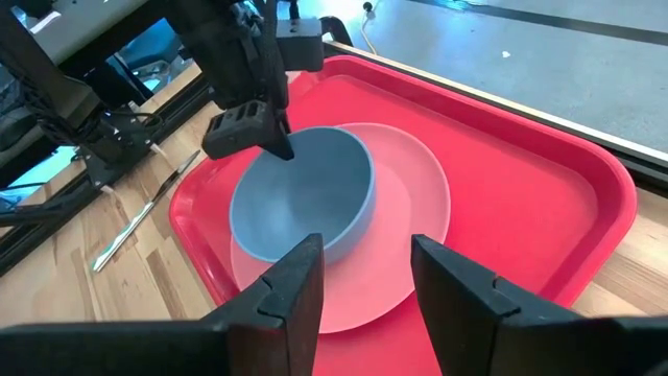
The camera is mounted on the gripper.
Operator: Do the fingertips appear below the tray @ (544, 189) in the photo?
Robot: yes
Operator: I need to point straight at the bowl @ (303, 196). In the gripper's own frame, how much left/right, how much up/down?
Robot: left by 2.1 inches; down by 3.4 inches
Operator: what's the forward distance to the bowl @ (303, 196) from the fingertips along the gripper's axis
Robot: around 10.2 inches
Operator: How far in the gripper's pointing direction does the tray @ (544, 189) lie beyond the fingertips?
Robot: around 7.9 inches
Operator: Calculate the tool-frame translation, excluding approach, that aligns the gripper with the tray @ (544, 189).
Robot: right by 7.1 inches; down by 2.2 inches
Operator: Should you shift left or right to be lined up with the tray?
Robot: right
